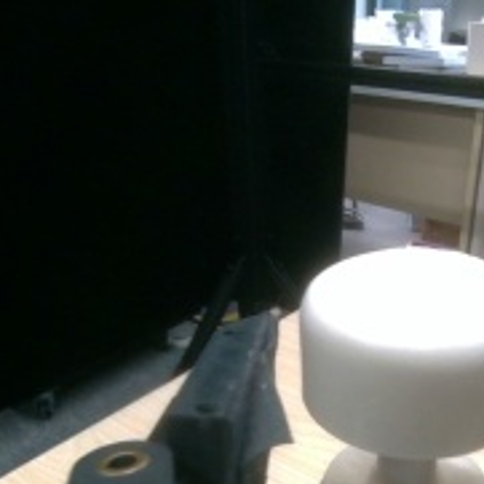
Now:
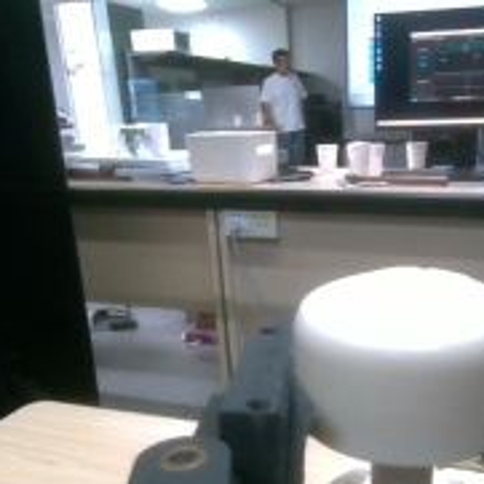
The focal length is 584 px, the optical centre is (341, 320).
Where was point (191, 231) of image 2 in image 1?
[454, 132]
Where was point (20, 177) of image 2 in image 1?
[306, 52]
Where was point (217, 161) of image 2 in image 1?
out of view
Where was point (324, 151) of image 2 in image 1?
out of view
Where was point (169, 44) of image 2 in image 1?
out of view
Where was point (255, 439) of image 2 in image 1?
on the gripper
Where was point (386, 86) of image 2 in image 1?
out of view
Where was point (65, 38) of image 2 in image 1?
out of view
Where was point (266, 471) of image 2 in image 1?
on the gripper
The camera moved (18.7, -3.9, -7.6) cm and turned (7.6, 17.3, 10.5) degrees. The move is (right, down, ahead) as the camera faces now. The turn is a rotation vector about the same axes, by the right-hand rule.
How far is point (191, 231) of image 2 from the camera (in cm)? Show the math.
Same point in image 1: (454, 132)
Lens distortion: small
Without the rotation = (454, 132) rotated by (-7.6, -17.3, -10.5) degrees = (248, 214)
Shift in x = 248 - 191 = 57 px
Pixels from centre = 248 - 341 = -93 px
Depth = (focal length * move right - pixels from centre * move ahead) / shift = (584 * 18.7 - (-93) * (-7.6)) / 57 = (10920.8 - 706.8) / 57 = 10214 / 57 = 179.2 cm
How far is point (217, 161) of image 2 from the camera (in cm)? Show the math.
Same point in image 1: out of view, so can't triangulate
Depth by eye ~ 170.8 cm
